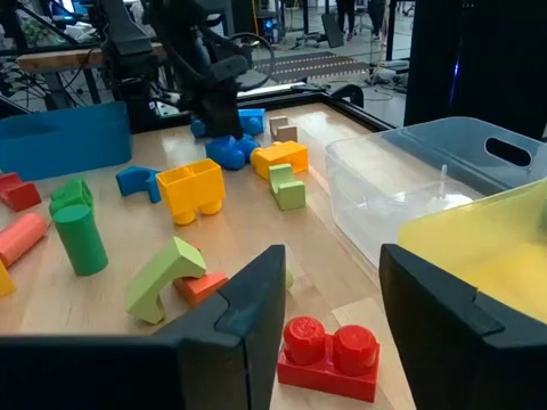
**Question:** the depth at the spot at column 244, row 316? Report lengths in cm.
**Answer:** I'd estimate 6.6cm.

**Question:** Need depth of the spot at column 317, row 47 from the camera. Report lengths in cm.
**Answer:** About 377.9cm.

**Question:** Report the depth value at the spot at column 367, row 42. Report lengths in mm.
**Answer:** Approximately 3917mm.

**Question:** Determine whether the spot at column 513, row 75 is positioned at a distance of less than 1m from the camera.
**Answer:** nope

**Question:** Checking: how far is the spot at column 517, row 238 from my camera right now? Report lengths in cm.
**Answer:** The spot at column 517, row 238 sits about 33.4cm away.

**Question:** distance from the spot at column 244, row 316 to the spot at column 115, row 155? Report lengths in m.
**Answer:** About 0.576m.

